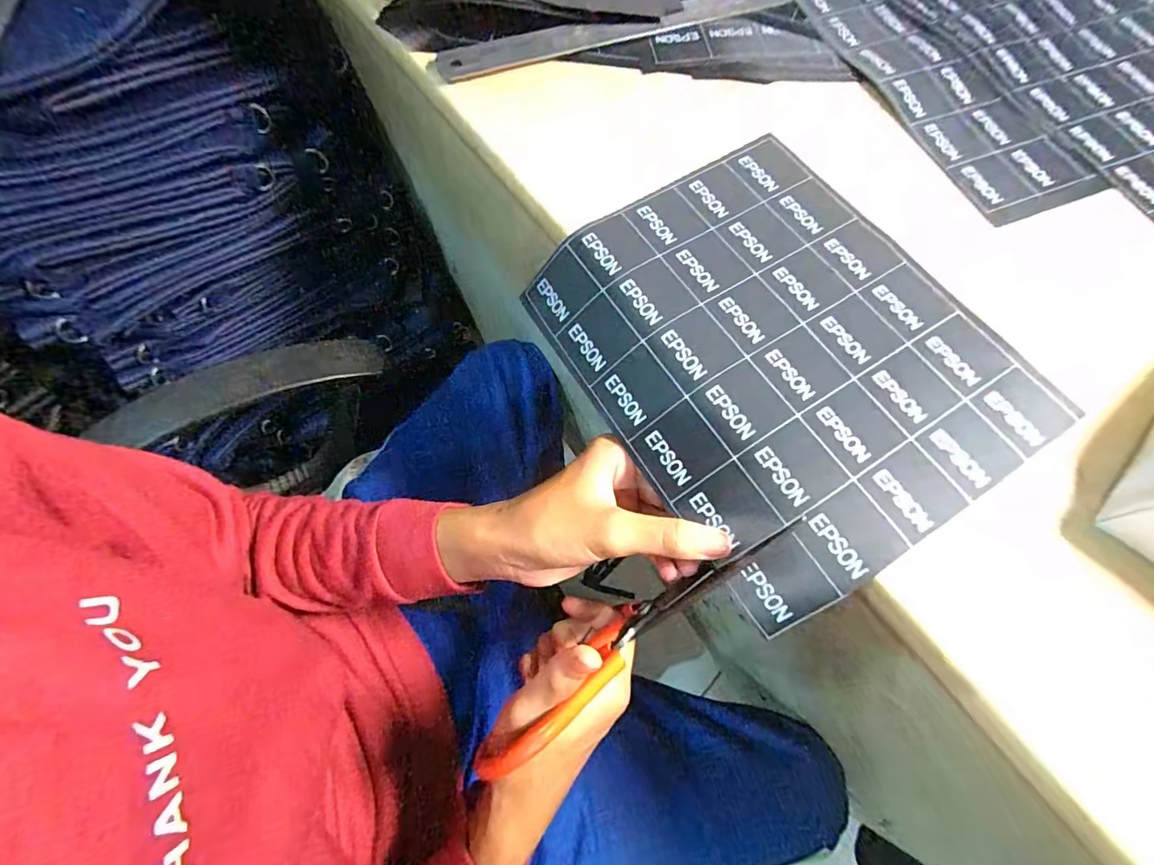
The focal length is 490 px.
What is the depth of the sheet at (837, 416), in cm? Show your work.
Endpoints: (656, 189), (919, 544)
Actual span ≈ 25.0 cm
Span in the image = √((919 - 656)² + (544 - 189)²) = 442 px
Distance from the camera = focal length × actual span / span in the image = 490 × 25.0 / 442 = 27.7 cm
